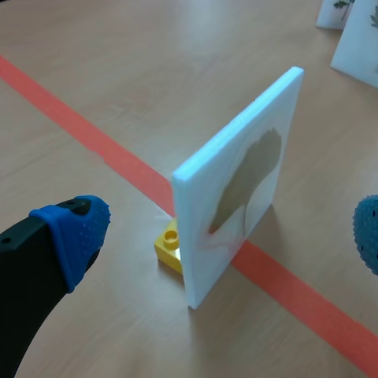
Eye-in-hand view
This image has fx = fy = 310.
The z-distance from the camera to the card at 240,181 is 132 mm.
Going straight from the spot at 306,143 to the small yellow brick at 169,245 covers 143 mm.
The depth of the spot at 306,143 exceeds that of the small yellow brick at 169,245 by 71 mm.
